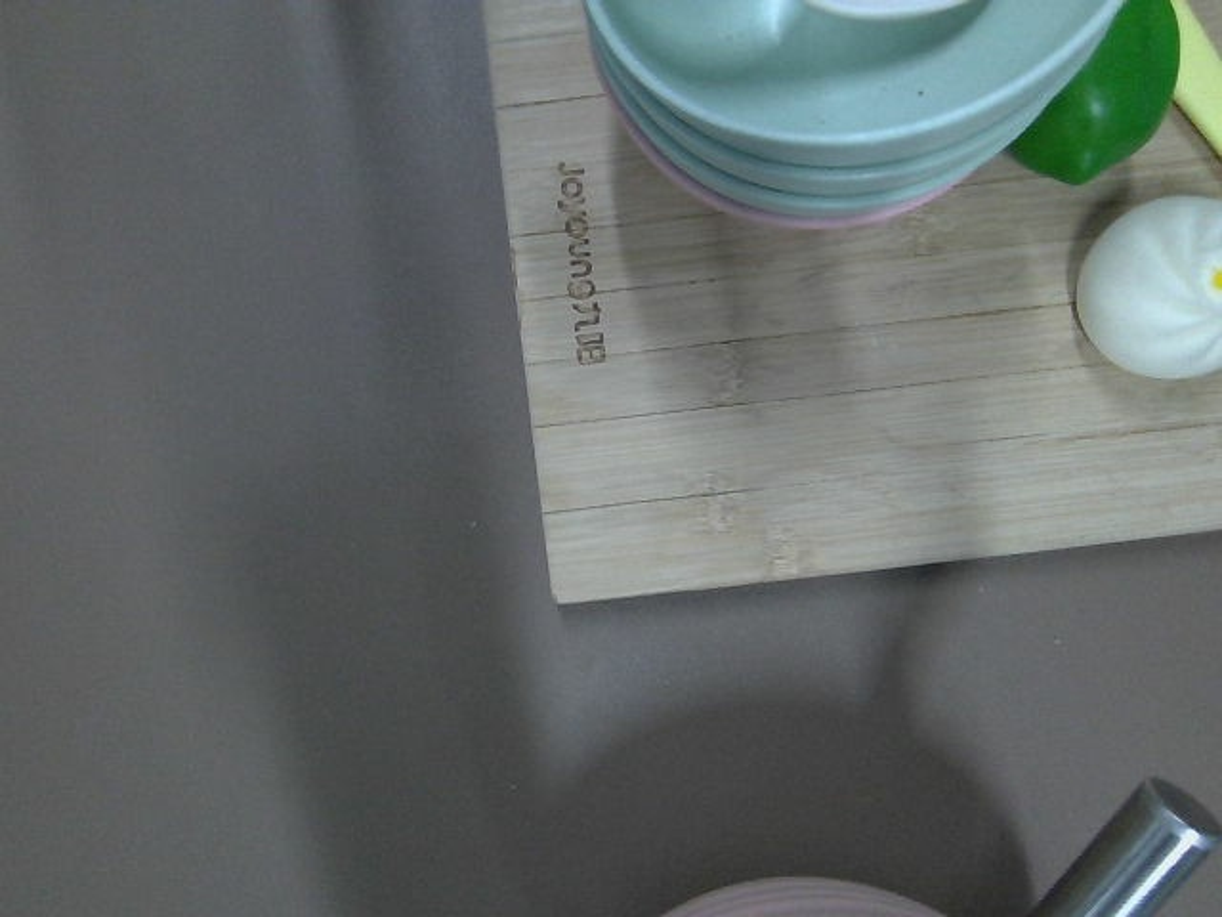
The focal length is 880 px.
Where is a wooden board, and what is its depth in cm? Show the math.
Position in the image: (875, 396)
Endpoints: (520, 302), (1089, 241)
Apparent span = √((1089 - 520)² + (302 - 241)²) = 572 px
Physical span ≈ 20.1 cm
Depth = focal length · physical span / apparent span = 880 · 20.1 / 572 = 30.9 cm
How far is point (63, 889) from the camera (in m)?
0.34
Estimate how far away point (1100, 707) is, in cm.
33.0
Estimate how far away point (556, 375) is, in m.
0.31
